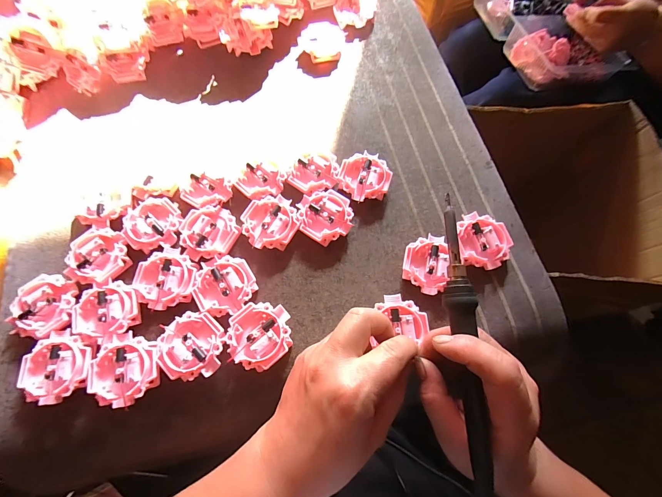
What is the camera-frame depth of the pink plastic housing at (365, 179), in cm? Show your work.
Edges: (338, 175), (392, 175)
Physical span parallel to the image plane ~ 5.6 cm
Span in the image = 392 - 338 = 54 px
Focal length ~ 300 px
Distance = focal length * physical span / span in the image = 300 * 5.6 / 54 = 31.1 cm
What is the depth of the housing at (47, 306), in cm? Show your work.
Edges: (9, 305), (73, 305)
Physical span parallel to the image plane ~ 5.7 cm
Span in the image = 73 - 9 = 64 px
Distance = focal length * physical span / span in the image = 300 * 5.7 / 64 = 26.7 cm
